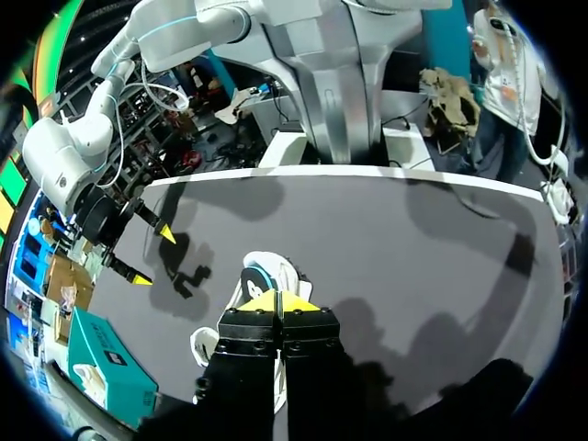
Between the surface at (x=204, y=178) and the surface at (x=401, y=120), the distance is 1.02 metres.
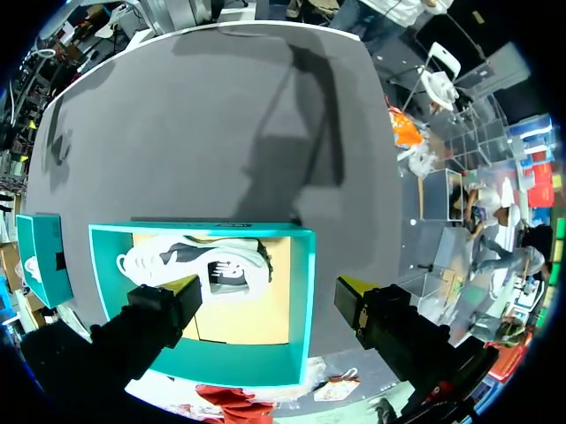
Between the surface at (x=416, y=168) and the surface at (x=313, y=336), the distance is 1.50 metres.
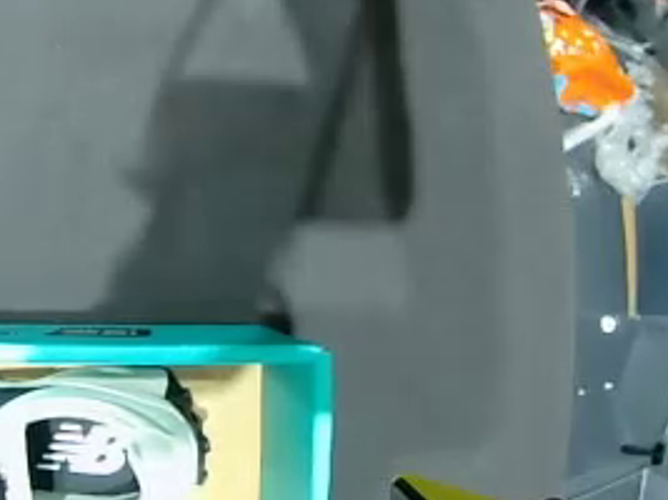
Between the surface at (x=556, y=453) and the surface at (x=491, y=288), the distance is 0.17 metres.
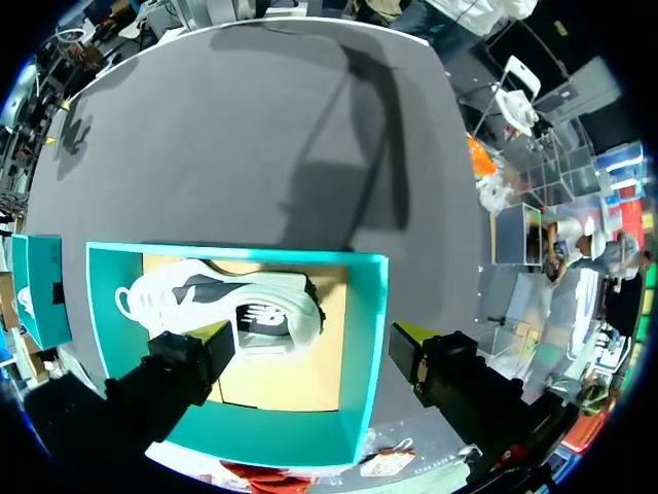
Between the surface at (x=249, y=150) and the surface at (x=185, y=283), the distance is 0.23 metres.
